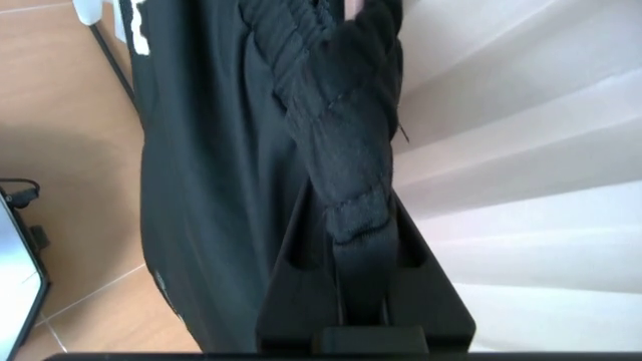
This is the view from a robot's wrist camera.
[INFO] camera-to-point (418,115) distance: 686 millimeters.
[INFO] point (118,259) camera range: 893 millimeters.
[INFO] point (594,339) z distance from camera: 615 millimeters.
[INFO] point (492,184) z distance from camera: 627 millimeters.
